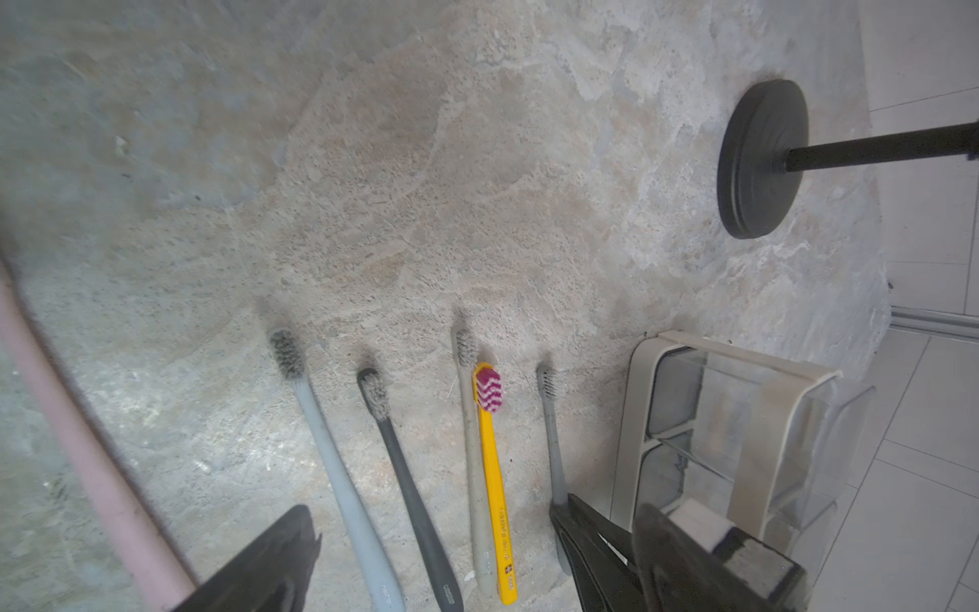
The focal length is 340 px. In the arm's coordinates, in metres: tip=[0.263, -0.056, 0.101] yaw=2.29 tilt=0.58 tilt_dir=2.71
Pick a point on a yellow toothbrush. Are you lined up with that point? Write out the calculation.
Yellow toothbrush: pixel (487, 385)
Spot straight below the gripper: (393, 404)
Error right in the image ≈ 0.049 m
Error up in the image ≈ -0.002 m
Image right, in the arm's axes = (cos(yaw), sin(yaw)) = (cos(2.29), sin(2.29)) = (-0.659, 0.752)
Image up, in the arm's axes = (-sin(yaw), cos(yaw)) = (-0.752, -0.659)
Move = error right * image right + error up * image up = 0.049 * (-0.659, 0.752) + (-0.002) * (-0.752, -0.659) = (-0.031, 0.038) m
Target = tip + move = (0.263, -0.056) + (-0.031, 0.038) = (0.232, -0.018) m
Length of the move = sqrt((-0.031)^2 + 0.038^2) = 0.049 m
Lined up (within 0.02 m)? 0.049 >= 0.02, so no
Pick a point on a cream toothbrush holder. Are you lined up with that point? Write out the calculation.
Cream toothbrush holder: pixel (752, 415)
Spot straight below the gripper: (393, 404)
Error right in the image ≈ 0.189 m
Error up in the image ≈ -0.026 m
Image right, in the arm's axes = (cos(yaw), sin(yaw)) = (cos(2.29), sin(2.29)) = (-0.659, 0.752)
Image up, in the arm's axes = (-sin(yaw), cos(yaw)) = (-0.752, -0.659)
Move = error right * image right + error up * image up = 0.189 * (-0.659, 0.752) + (-0.026) * (-0.752, -0.659) = (-0.105, 0.159) m
Target = tip + move = (0.263, -0.056) + (-0.105, 0.159) = (0.158, 0.103) m
Length of the move = sqrt((-0.105)^2 + 0.159^2) = 0.191 m
Lined up (within 0.02 m)? 0.191 >= 0.02, so no
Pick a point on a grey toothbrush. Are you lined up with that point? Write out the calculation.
Grey toothbrush: pixel (375, 566)
Spot straight below the gripper: (393, 404)
Error right in the image ≈ -0.011 m
Error up in the image ≈ -0.091 m
Image right, in the arm's axes = (cos(yaw), sin(yaw)) = (cos(2.29), sin(2.29)) = (-0.659, 0.752)
Image up, in the arm's axes = (-sin(yaw), cos(yaw)) = (-0.752, -0.659)
Move = error right * image right + error up * image up = -0.011 * (-0.659, 0.752) + (-0.091) * (-0.752, -0.659) = (0.076, 0.052) m
Target = tip + move = (0.263, -0.056) + (0.076, 0.052) = (0.339, -0.004) m
Length of the move = sqrt(0.076^2 + 0.052^2) = 0.092 m
Lined up (within 0.02 m)? 0.092 >= 0.02, so no
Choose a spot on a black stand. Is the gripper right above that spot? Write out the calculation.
Black stand: pixel (766, 156)
Spot straight below the gripper: (393, 404)
Error right in the image ≈ 0.300 m
Error up in the image ≈ 0.124 m
Image right, in the arm's axes = (cos(yaw), sin(yaw)) = (cos(2.29), sin(2.29)) = (-0.659, 0.752)
Image up, in the arm's axes = (-sin(yaw), cos(yaw)) = (-0.752, -0.659)
Move = error right * image right + error up * image up = 0.300 * (-0.659, 0.752) + 0.124 * (-0.752, -0.659) = (-0.291, 0.144) m
Target = tip + move = (0.263, -0.056) + (-0.291, 0.144) = (-0.028, 0.088) m
Length of the move = sqrt((-0.291)^2 + 0.144^2) = 0.325 m
Lined up (within 0.02 m)? 0.325 >= 0.02, so no
